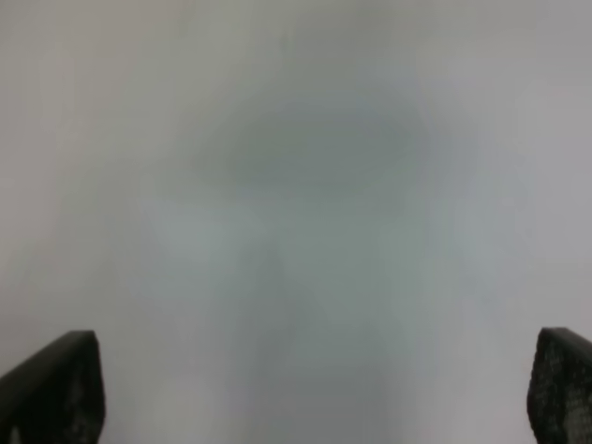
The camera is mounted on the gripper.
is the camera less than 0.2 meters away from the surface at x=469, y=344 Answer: No.
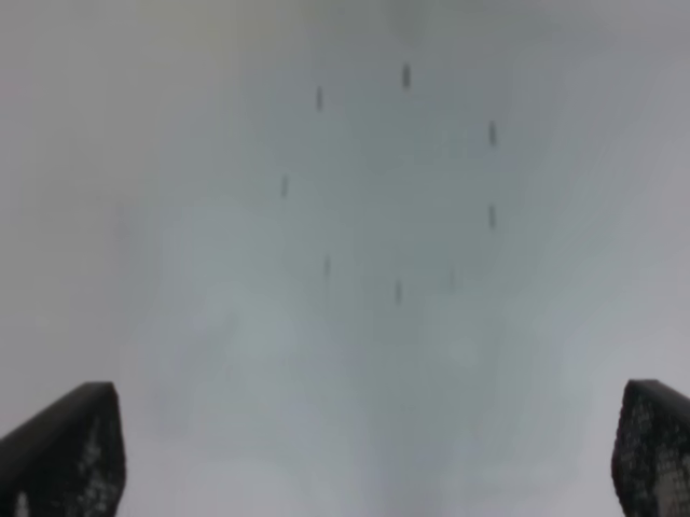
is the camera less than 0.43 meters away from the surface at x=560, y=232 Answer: Yes.
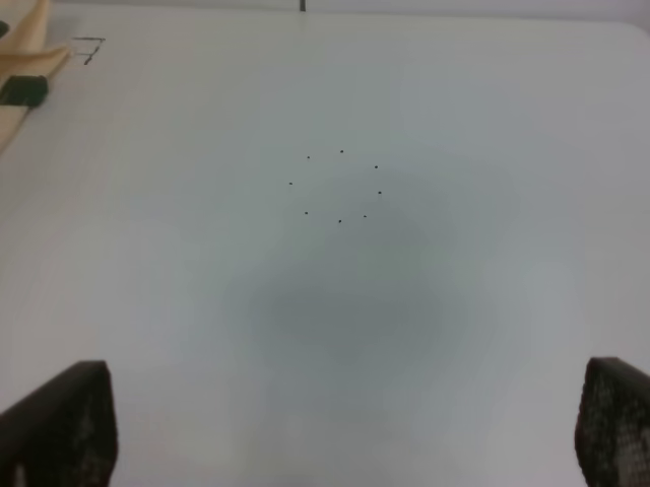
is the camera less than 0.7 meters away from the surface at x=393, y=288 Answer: Yes.
